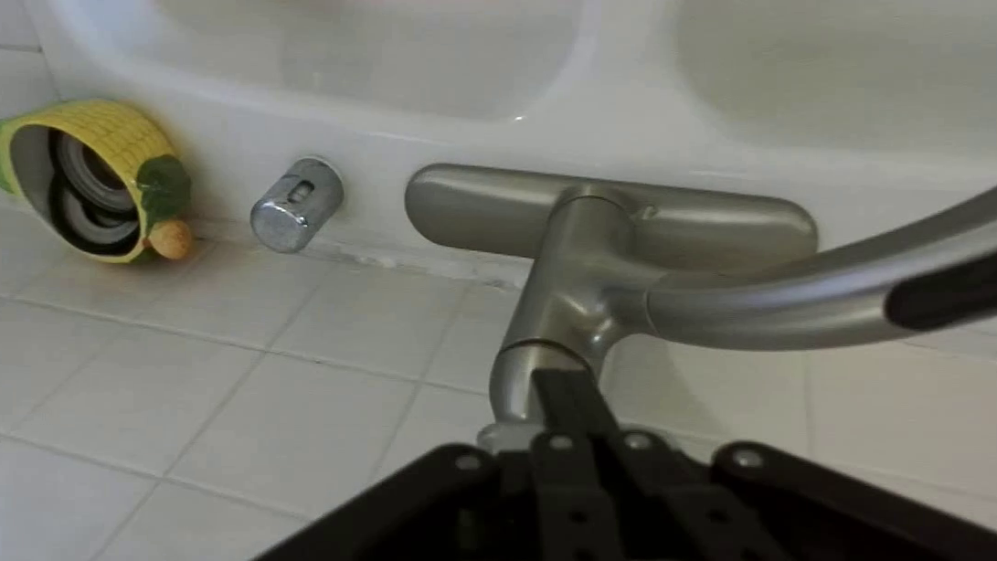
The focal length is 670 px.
Prompt: For the sentence 'the yellow corn-shaped holder at 97,136 is ___ than the metal cap at 299,206', which word would give a wrong statement, bigger or smaller?
Response: smaller

Prompt: Would the claim that the metal cap at 299,206 is larger than the yellow corn-shaped holder at 97,136 be incorrect for the real objects?
Response: yes

